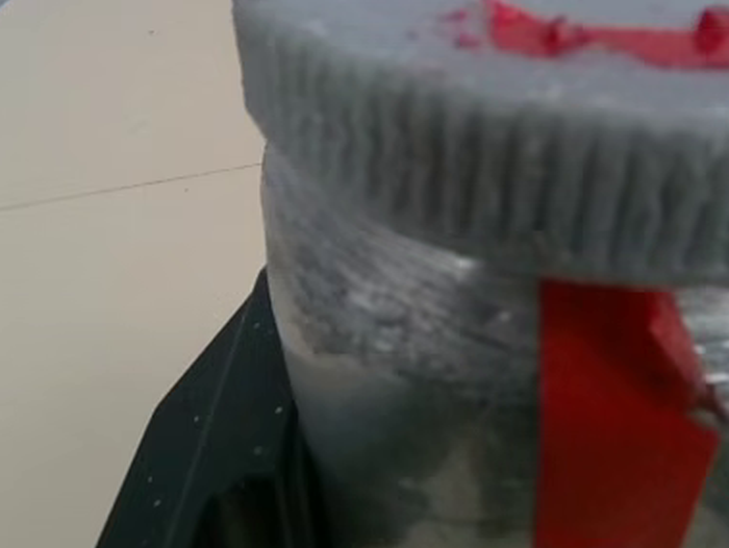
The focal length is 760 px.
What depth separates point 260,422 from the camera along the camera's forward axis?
0.211 feet

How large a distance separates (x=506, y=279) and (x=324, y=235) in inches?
0.52

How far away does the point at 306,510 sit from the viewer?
6.5cm

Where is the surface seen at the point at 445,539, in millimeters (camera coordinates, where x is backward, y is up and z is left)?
(-58, -20, -6)

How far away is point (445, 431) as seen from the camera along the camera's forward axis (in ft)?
0.18

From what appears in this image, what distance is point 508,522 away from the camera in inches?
2.20

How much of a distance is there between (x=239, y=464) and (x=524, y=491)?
0.072 feet

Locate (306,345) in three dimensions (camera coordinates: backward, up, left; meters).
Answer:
(-0.059, -0.005, 0.004)

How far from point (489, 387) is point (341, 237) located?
0.01 m

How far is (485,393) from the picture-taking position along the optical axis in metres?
0.05

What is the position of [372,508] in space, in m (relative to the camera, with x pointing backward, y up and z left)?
(-0.061, -0.018, -0.001)

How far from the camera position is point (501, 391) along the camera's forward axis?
0.05 m

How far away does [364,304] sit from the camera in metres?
0.05

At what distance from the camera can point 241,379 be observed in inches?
2.69

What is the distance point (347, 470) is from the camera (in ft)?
0.20
